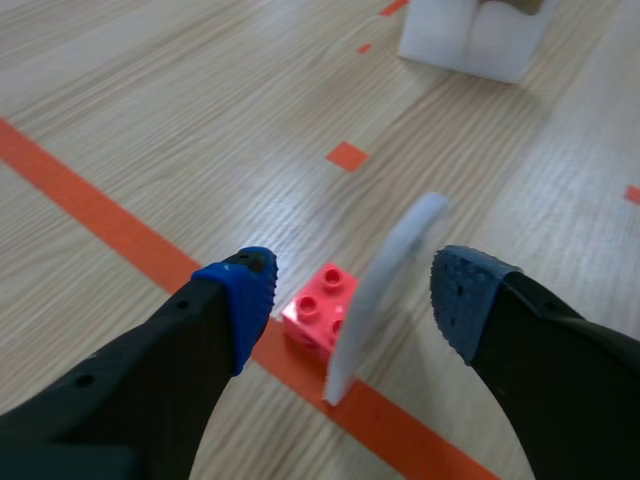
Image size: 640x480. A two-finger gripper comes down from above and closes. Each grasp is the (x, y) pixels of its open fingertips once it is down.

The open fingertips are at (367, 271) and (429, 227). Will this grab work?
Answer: No

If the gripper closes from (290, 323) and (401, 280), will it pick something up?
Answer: No

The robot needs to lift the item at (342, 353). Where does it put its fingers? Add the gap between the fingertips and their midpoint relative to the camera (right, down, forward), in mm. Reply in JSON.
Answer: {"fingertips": [[352, 255], [420, 290]], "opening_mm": 34, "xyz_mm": [28, 11, 179]}

